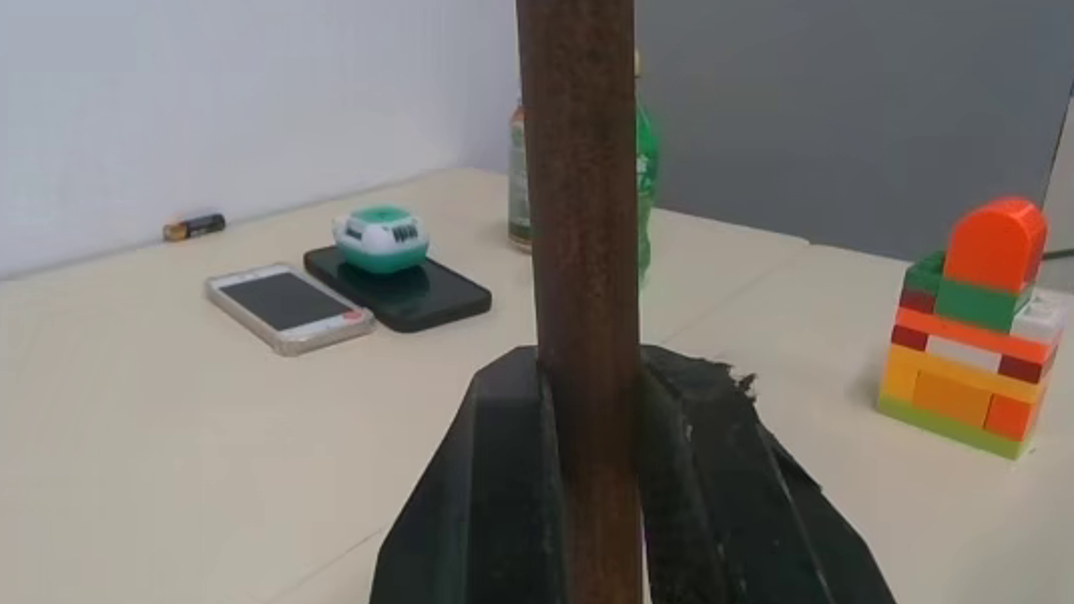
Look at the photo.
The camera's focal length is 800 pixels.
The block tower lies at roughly 36 cm from the camera.
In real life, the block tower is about 11 cm long.
